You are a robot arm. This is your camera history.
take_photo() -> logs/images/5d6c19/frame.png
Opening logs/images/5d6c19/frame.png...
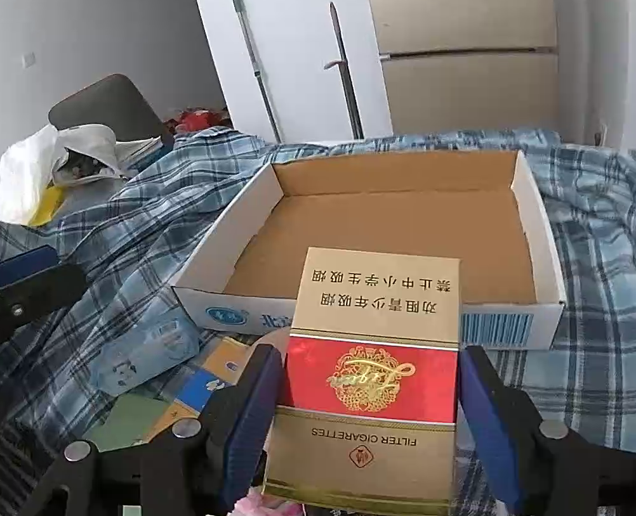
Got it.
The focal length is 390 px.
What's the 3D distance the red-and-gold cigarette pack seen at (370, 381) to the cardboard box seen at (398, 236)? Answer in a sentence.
The red-and-gold cigarette pack seen at (370, 381) and the cardboard box seen at (398, 236) are 0.204m apart.
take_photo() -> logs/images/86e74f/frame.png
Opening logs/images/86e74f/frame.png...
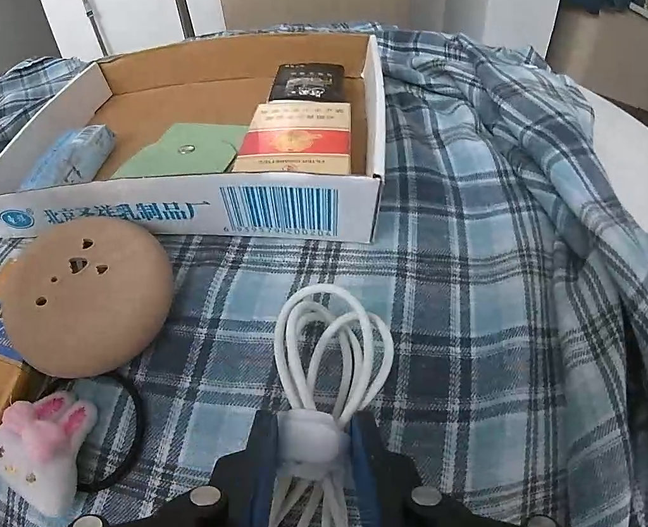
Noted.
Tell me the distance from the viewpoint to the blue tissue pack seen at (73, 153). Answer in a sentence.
The distance from the camera to the blue tissue pack seen at (73, 153) comes out to 0.200m.
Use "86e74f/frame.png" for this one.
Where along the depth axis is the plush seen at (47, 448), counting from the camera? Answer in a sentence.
The distance from the camera to the plush seen at (47, 448) is 0.096m.
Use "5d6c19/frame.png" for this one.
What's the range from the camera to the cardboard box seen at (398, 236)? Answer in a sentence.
Looking through the camera, the cardboard box seen at (398, 236) is about 0.303m away.
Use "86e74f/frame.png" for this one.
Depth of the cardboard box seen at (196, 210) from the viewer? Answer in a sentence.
The cardboard box seen at (196, 210) is at a depth of 0.167m.
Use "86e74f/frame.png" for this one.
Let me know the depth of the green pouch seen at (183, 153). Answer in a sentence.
The distance between the lens and the green pouch seen at (183, 153) is 0.219m.
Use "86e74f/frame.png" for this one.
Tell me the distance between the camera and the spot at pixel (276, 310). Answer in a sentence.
The picture puts the spot at pixel (276, 310) at a depth of 0.157m.
